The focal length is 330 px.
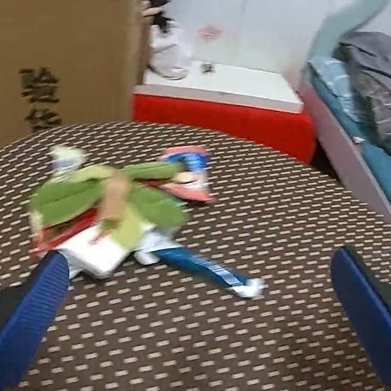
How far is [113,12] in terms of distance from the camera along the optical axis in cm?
64.2

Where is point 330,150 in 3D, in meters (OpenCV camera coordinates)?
(0.540, -0.171, 1.254)

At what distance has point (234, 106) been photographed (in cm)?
125.3

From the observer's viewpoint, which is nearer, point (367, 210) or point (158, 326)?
point (158, 326)

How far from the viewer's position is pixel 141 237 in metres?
0.259

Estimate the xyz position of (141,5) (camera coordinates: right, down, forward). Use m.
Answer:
(-0.155, -0.529, 0.820)

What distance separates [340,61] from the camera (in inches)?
52.96

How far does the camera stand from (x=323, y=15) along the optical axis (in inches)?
50.64

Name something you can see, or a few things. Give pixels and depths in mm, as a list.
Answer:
- round brown dotted table [174, 372]: 215 mm
- large cardboard box [55, 52]: 694 mm

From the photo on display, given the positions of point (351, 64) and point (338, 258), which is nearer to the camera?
point (338, 258)

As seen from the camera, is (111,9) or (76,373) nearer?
(76,373)

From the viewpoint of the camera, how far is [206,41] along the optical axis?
1.378 meters

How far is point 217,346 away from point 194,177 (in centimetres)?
17.0

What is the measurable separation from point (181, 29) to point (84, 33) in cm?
67.3

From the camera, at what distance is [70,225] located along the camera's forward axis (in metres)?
0.262

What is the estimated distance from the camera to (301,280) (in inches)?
11.38

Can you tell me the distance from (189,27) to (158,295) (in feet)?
4.393

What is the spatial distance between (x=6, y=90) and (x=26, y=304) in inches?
33.73
